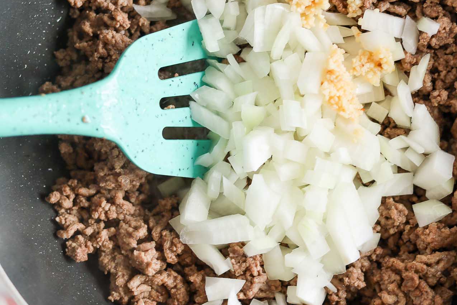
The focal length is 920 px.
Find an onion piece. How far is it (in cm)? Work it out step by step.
Pixel: (218, 231)
Opposite edges: (179, 236), (251, 227)
Size in the image = √((251 - 179)² + (236 - 227)²) = 73 px
Actual size ≈ 3.5 cm
Depth = focal length · actual size / size in the image = 920 · 3.5 / 73 = 44.1 cm
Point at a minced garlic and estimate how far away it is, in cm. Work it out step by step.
Pixel: (339, 86)
Opposite edges: (331, 46), (348, 118)
Size in the image = √((348 - 331)² + (118 - 46)²) = 74 px
Actual size ≈ 3.5 cm
Depth = focal length · actual size / size in the image = 920 · 3.5 / 74 = 43.5 cm
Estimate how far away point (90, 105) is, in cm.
42.5
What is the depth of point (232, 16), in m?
0.464
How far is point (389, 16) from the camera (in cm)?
46.2
